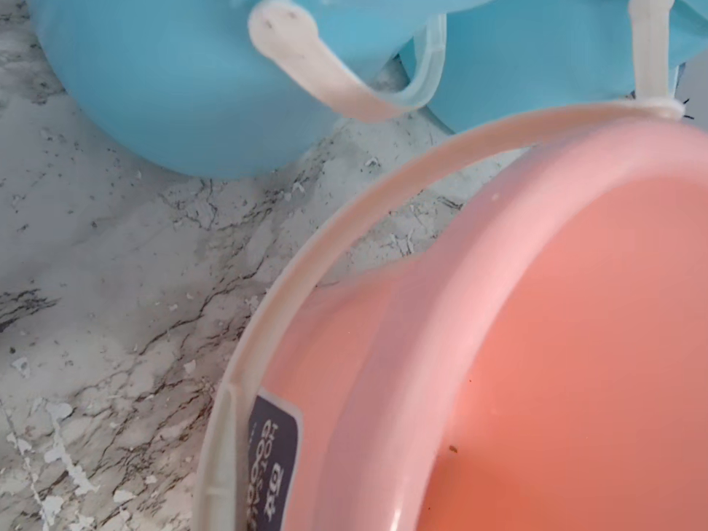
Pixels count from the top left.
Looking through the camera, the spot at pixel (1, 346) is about 21.6 cm away.
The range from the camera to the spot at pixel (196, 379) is 25.2 cm.
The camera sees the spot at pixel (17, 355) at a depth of 21.8 cm.
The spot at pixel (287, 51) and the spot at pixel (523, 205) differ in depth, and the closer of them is the spot at pixel (523, 205).
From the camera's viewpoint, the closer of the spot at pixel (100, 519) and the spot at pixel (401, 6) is the spot at pixel (401, 6).
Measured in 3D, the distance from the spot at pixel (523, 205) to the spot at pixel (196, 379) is 21.1 cm.
